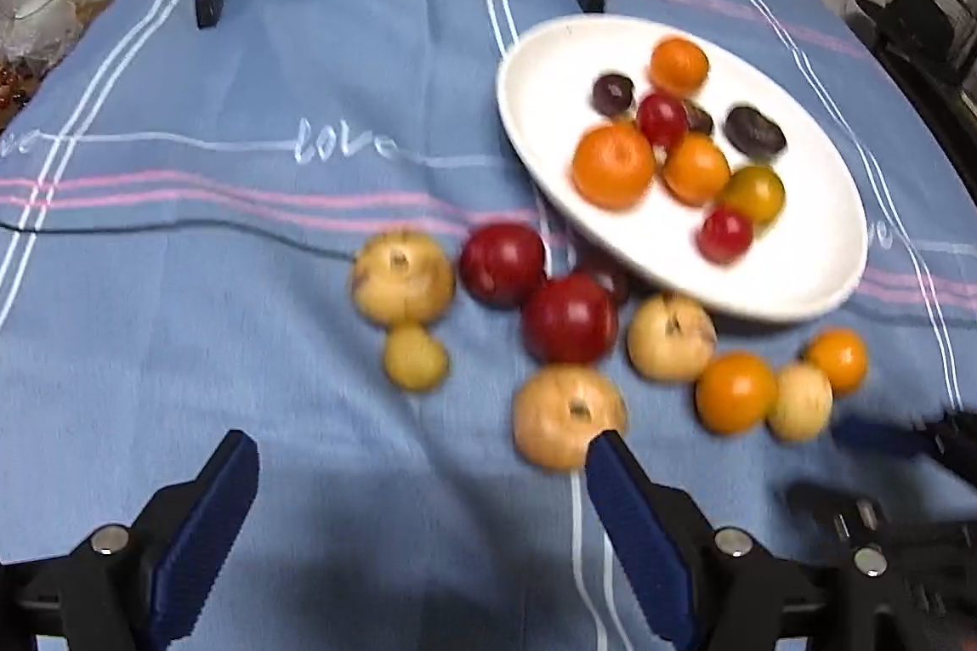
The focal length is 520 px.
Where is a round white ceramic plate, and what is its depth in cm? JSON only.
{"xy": [804, 266], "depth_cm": 24.7}
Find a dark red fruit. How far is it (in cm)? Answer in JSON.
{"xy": [502, 258], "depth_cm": 21.8}
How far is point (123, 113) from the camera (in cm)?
29.4
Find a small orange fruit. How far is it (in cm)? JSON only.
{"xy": [734, 393], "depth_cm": 19.0}
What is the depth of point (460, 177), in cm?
27.6
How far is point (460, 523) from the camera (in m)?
0.185
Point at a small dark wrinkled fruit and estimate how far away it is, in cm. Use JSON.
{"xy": [748, 127], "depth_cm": 28.5}
